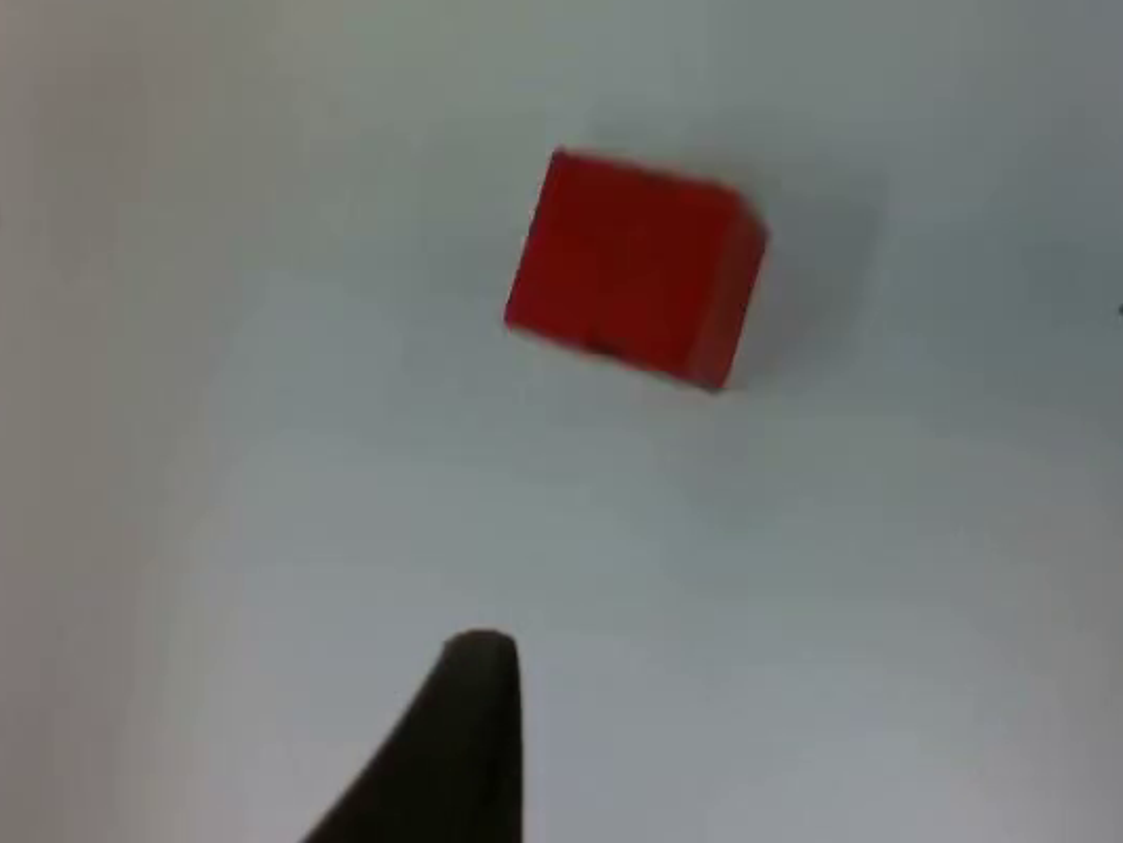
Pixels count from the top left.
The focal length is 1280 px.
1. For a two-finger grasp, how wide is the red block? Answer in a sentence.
I'd say 6.4 cm.
